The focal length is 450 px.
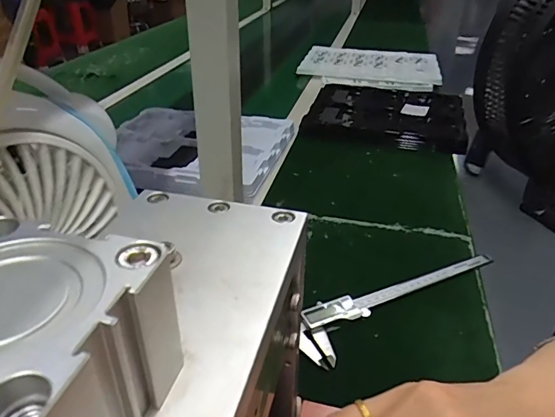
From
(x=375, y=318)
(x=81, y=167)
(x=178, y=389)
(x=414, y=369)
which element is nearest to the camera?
(x=178, y=389)

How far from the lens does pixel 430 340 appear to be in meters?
0.453

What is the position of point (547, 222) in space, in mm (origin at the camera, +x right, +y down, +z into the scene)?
(1154, 62, 1934)

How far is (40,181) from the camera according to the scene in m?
0.333

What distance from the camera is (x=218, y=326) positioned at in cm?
14.2

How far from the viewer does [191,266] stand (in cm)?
16.6

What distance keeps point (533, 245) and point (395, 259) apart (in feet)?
5.724

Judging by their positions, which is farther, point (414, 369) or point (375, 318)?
point (375, 318)

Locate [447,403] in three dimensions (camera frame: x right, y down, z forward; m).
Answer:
(0.076, 0.087, 0.202)

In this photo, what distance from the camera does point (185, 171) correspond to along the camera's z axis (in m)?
0.689

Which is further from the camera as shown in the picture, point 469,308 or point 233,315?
point 469,308

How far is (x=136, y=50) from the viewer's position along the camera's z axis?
145.7cm

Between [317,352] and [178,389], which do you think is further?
[317,352]

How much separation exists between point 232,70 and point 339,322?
0.931 feet

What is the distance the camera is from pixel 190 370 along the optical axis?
128mm

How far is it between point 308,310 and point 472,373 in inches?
6.46

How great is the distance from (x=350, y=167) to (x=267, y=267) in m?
0.631

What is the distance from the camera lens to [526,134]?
0.573 metres

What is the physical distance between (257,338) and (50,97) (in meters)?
0.314

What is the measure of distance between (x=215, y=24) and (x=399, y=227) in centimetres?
35.5

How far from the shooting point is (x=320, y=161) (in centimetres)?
79.7

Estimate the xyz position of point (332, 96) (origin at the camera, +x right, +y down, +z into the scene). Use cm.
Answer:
(12.6, -25.7, 103.7)

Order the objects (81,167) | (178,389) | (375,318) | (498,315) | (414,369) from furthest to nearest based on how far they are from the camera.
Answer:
(498,315) > (375,318) > (414,369) > (81,167) > (178,389)
